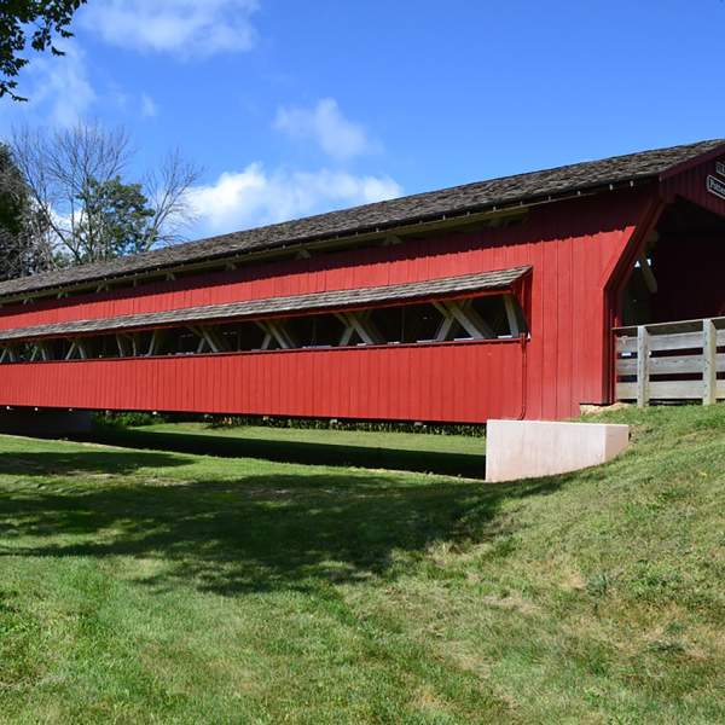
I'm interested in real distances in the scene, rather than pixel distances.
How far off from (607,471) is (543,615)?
390 centimetres

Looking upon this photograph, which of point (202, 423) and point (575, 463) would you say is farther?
point (202, 423)

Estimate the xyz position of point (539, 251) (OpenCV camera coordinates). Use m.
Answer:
(3.07, -1.92, 13.72)

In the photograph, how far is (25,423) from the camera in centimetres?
2894

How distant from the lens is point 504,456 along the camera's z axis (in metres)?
12.5

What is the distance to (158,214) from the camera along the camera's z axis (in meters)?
52.1

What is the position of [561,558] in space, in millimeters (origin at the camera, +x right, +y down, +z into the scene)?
(1559, 1540, 6199)

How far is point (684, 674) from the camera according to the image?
4.25 metres

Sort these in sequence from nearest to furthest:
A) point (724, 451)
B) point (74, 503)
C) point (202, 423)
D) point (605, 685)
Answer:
1. point (605, 685)
2. point (724, 451)
3. point (74, 503)
4. point (202, 423)

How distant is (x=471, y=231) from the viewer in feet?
48.8

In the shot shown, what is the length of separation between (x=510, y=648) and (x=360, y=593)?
152cm

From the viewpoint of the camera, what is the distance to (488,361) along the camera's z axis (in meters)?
13.9

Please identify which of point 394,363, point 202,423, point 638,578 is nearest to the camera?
point 638,578

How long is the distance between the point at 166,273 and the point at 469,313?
1047cm

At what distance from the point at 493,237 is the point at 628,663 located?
1080 centimetres

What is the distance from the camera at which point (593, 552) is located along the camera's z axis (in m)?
6.08

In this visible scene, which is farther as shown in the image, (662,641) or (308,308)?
(308,308)

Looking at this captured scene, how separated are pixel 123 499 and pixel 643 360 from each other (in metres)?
7.79

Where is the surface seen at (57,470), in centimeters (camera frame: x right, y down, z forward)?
(-579, 205, 1500)

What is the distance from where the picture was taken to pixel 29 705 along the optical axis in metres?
3.87

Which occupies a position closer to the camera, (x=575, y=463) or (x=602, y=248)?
(x=575, y=463)

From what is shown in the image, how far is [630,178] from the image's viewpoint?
1218 centimetres

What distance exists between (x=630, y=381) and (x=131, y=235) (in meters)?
43.9
